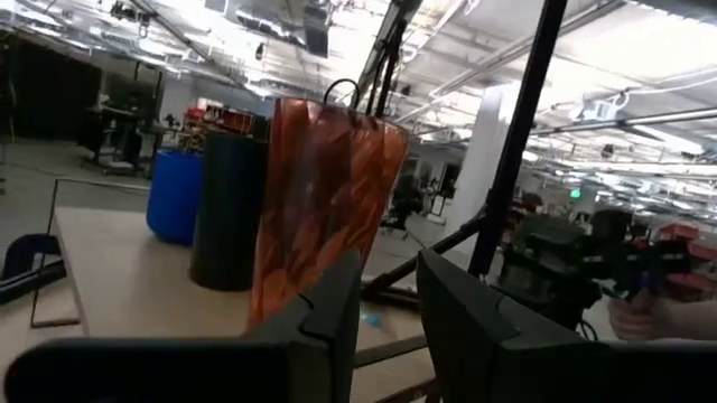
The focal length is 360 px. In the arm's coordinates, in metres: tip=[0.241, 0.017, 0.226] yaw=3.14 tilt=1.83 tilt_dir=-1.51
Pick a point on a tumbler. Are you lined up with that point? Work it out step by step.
Tumbler: at (325, 190)
Where the gripper would land, going straight down: below the picture
Offset right in the picture: about -0.033 m
Offset up in the picture: about 0.095 m
Picture right, in the arm's axes = (cos(yaw), sin(yaw)) = (cos(3.14), sin(3.14)) = (-1.000, 0.002)
Picture up, in the arm's axes = (-sin(yaw), cos(yaw)) = (-0.002, -1.000)
Move = offset right * picture right + offset up * picture up = -0.033 * (-1.000, 0.002) + 0.095 * (-0.002, -1.000) = (0.033, -0.095) m
Goal = tip + move = (0.241, 0.017) + (0.033, -0.095) = (0.274, -0.078) m
Distance to move = sqrt(0.033^2 + (-0.095)^2) = 0.101 m
Lined up (within 0.02 m)? 0.101 >= 0.02, so no
